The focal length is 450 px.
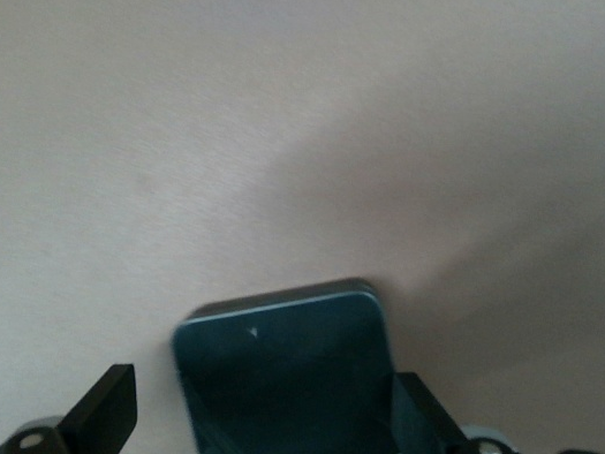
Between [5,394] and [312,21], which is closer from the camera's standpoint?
[312,21]

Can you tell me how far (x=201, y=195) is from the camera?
16.0cm

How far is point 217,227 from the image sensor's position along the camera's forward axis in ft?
0.53

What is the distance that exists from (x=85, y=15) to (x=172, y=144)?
0.06 metres

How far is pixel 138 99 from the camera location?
16.0 cm

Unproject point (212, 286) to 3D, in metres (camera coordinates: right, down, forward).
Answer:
(-0.033, 0.022, 0.163)

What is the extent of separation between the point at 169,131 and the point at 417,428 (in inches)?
4.92

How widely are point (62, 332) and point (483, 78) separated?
0.18 metres

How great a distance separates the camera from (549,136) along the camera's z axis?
144mm

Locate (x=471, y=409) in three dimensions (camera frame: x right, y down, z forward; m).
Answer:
(0.059, 0.064, 0.156)

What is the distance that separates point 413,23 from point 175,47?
0.271ft

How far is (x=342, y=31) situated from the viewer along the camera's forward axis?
149mm

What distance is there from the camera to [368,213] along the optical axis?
15.4cm

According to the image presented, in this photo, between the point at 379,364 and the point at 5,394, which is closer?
the point at 379,364

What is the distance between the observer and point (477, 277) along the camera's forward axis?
15.2 cm

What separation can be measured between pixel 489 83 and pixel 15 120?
172 millimetres

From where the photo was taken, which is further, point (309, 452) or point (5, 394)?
point (5, 394)

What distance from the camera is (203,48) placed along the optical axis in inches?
6.11

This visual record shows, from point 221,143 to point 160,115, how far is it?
25 mm

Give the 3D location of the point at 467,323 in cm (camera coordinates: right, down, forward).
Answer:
(5.6, 3.3, 15.3)

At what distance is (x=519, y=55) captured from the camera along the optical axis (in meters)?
0.14
